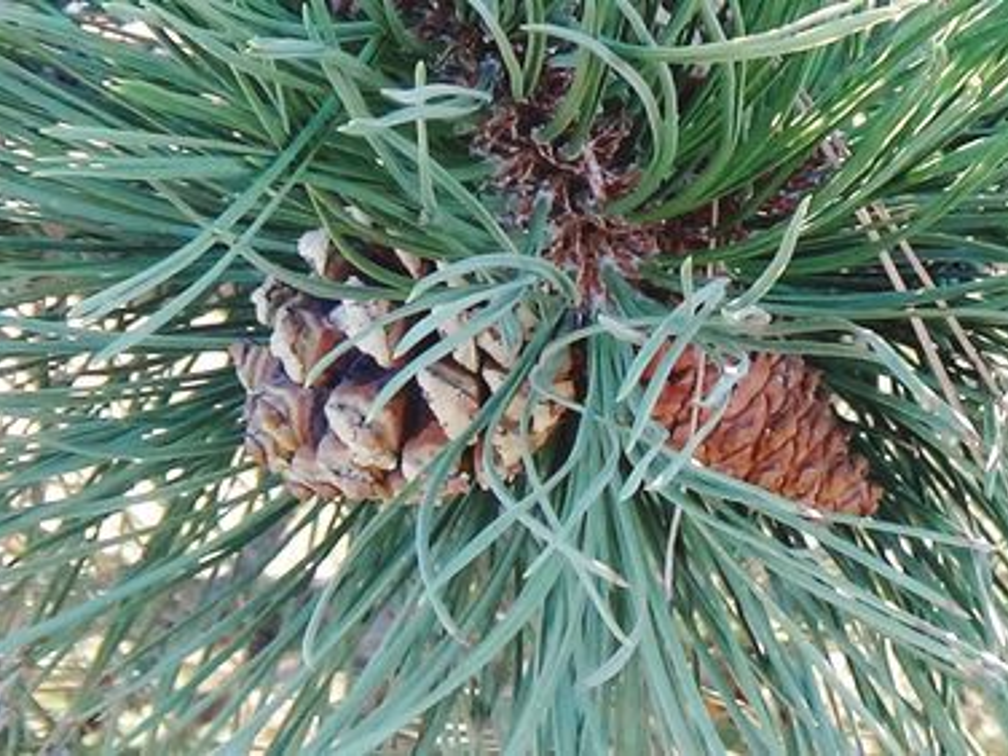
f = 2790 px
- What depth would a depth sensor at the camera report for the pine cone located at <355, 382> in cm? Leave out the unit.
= 62.2
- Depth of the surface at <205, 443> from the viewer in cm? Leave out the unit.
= 66.5
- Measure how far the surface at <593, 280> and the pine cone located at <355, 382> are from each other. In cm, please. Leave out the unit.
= 5.8
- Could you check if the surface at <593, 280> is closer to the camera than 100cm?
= yep
